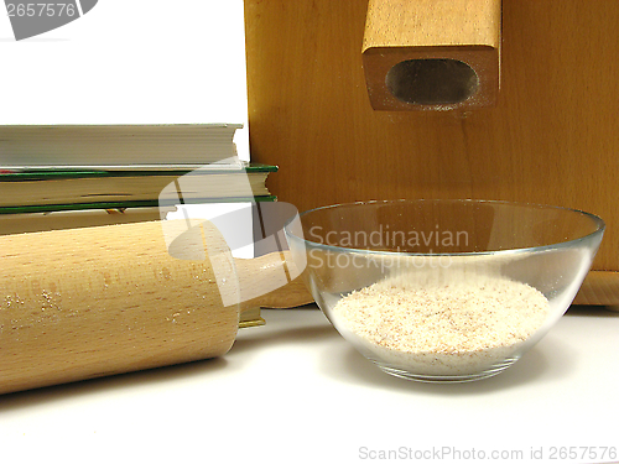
1. What is the depth value of the clear glass bowl rim at [464, 253]?
481 mm
2. From where this photo was taken, how far away is the glass bowl at [443, 279]?
450 mm
3. Please give distance of the white flour at [441, 323] from the glass bowl at [443, 279].
25 mm
4. who is bigger, the clear glass bowl rim at [464, 253] or the white flour at [441, 323]?
The clear glass bowl rim
5. camera to the white flour at [441, 323] distance pls
456 mm
